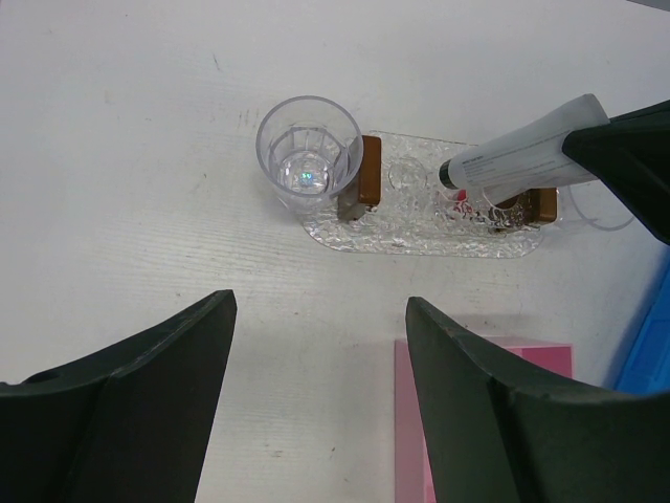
Prompt: Tell me the distance between the spot at pixel (348, 459) and the spot at pixel (563, 212). Give it in metres. Number only.
Response: 0.363

Prompt: Could you tell me how far apart the spot at pixel (339, 410) and the spot at pixel (140, 26) really are in metres? Number only.
Response: 0.418

Prompt: How far does the spot at pixel (348, 459) lie from the point of view of this shot in metres? Number only.
Response: 0.394

Prompt: How far from the spot at pixel (35, 395) is the spot at pixel (556, 85) in metres? Number only.
Response: 0.579

Prompt: what depth is the spot at pixel (563, 212) at
Give it in metres. Number only.
Response: 0.475

Prompt: Compare the depth of the spot at pixel (35, 395) and the spot at pixel (140, 26). Which is farther?
Response: spot at pixel (140, 26)

Prompt: what is distance of the spot at pixel (556, 85) to the camera
Give it in metres. Number only.
Response: 0.490

Prompt: The spot at pixel (339, 410) — depth in metres? Number only.
Response: 0.397

